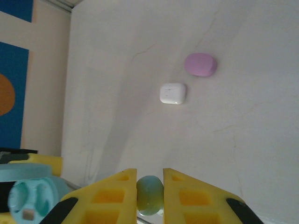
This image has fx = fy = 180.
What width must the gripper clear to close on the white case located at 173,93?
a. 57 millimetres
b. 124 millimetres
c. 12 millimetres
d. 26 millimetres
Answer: a.
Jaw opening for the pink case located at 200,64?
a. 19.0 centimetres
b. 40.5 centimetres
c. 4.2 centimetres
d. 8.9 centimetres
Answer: c.
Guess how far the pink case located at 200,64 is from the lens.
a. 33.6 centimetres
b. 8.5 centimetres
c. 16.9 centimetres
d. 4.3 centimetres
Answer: a.
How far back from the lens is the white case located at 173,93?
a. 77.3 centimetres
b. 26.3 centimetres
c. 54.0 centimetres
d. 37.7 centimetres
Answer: d.
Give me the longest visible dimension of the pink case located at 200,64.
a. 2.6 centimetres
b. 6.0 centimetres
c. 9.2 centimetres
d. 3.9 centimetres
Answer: b.
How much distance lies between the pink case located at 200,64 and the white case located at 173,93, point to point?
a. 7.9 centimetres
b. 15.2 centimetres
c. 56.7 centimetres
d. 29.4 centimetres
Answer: a.
